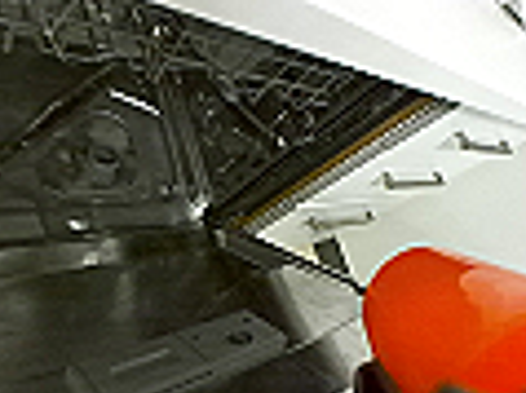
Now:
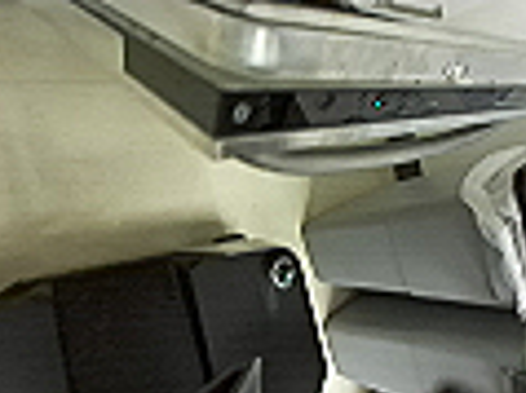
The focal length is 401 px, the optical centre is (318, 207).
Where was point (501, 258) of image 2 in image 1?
out of view
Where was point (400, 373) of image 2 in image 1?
out of view
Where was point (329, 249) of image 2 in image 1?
out of view
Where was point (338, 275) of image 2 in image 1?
out of view
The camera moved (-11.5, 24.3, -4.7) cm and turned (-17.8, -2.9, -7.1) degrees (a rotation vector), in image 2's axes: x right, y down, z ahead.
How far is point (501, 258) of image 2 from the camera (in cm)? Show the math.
In image 1: out of view, so can't triangulate
Depth ~ 68.3 cm
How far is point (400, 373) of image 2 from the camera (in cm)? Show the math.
In image 1: out of view, so can't triangulate
Depth ~ 99.9 cm
